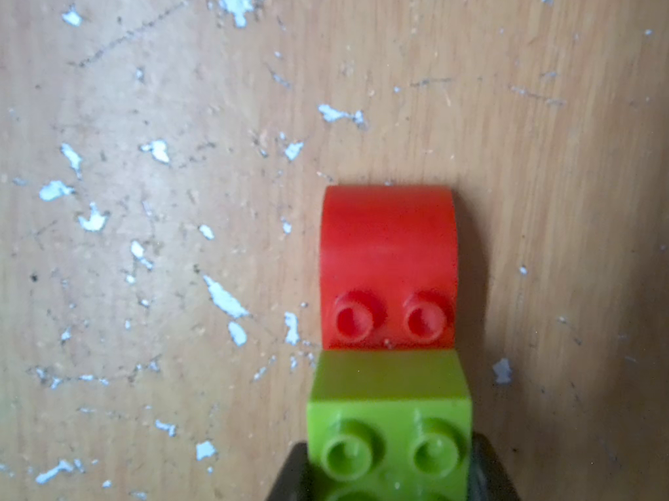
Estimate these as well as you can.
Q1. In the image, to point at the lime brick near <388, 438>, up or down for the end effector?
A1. Up.

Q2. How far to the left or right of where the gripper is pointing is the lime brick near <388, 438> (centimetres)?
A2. 0.2 cm to the right.

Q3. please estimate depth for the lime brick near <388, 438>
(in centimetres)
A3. 8.2 cm.

